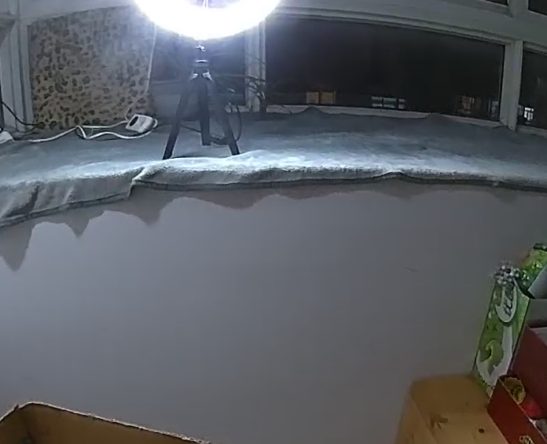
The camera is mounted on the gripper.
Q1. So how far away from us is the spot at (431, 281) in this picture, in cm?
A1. 85.9

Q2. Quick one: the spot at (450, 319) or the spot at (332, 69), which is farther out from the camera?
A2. spot at (332, 69)

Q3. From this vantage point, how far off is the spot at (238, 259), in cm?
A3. 79.9

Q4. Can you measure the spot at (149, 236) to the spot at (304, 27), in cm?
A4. 96.5

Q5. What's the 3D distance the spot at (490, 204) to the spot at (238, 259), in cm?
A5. 46.4

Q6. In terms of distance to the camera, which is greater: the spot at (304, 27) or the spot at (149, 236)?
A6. spot at (304, 27)

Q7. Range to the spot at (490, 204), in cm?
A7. 82.2

